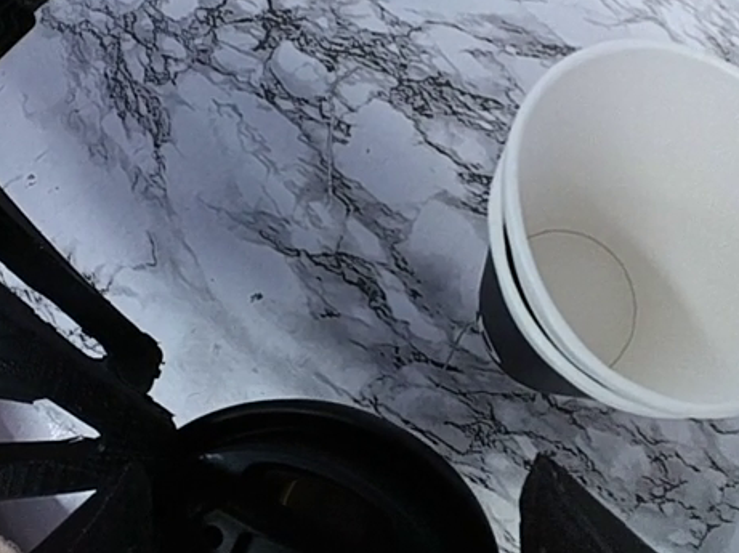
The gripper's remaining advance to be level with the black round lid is 0.6 cm.
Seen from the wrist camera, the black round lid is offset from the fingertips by 0.4 cm left.
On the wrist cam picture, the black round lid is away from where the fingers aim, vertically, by 1.1 cm down.
